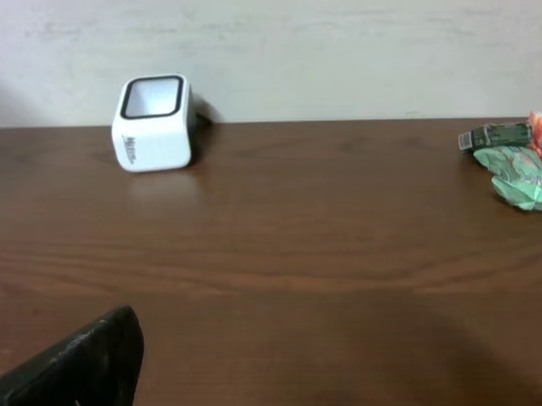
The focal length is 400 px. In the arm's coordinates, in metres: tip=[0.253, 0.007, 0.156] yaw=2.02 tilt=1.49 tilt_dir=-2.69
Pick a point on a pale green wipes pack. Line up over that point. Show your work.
Pale green wipes pack: at (524, 183)
Spot straight below the gripper: below the image
Gap right in the image ≈ 0.187 m
Gap up in the image ≈ 0.278 m
Image right, in the arm's axes = (cos(yaw), sin(yaw)) = (cos(2.02), sin(2.02)) = (-0.434, 0.901)
Image up, in the arm's axes = (-sin(yaw), cos(yaw)) = (-0.901, -0.434)
Move = gap right × image right + gap up × image up = 0.187 × (-0.434, 0.901) + 0.278 × (-0.901, -0.434) = (-0.332, 0.048) m
New position = tip + move = (0.253, 0.007) + (-0.332, 0.048) = (-0.079, 0.055) m
Length of the move = √((-0.332)² + 0.048²) = 0.335 m
Lined up already (within 0.02 m)? 0.335 ≥ 0.02, so no
